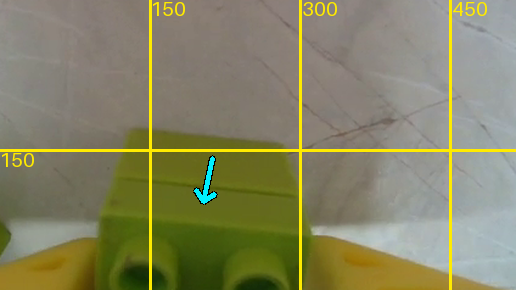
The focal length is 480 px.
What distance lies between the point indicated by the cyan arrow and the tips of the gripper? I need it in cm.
2.6 centimeters

